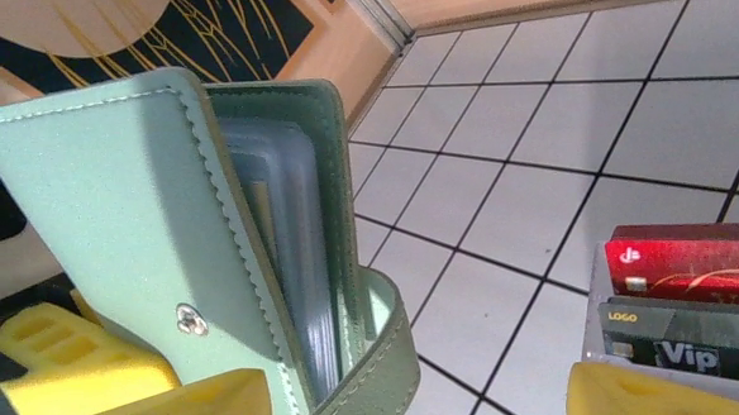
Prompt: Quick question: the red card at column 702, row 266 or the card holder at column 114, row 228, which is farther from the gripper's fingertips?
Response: the red card

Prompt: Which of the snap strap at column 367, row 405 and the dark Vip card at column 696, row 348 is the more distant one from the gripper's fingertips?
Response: the dark Vip card

